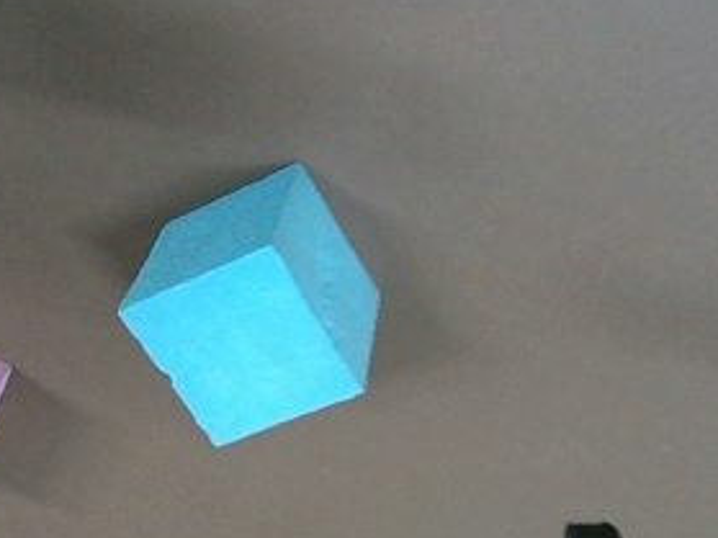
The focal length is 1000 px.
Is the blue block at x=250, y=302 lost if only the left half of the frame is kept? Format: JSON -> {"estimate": "no"}
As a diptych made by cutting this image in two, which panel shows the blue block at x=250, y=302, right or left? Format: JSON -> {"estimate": "left"}
